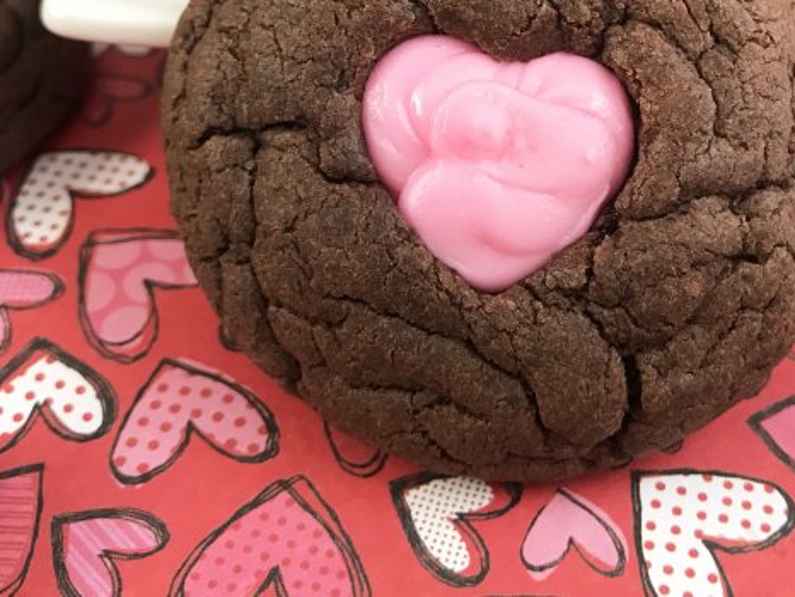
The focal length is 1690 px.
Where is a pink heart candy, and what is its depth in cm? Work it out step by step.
Pixel: (497, 152)
Endpoints: (364, 111), (620, 186)
Apparent size = sqrt((620 - 364)^2 + (186 - 111)^2) = 267 px
Physical size ≈ 2.9 cm
Distance = focal length * physical size / apparent size = 1690 * 2.9 / 267 = 18.4 cm
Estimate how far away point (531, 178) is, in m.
0.180
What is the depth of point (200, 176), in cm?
19.0
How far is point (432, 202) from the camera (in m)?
0.181
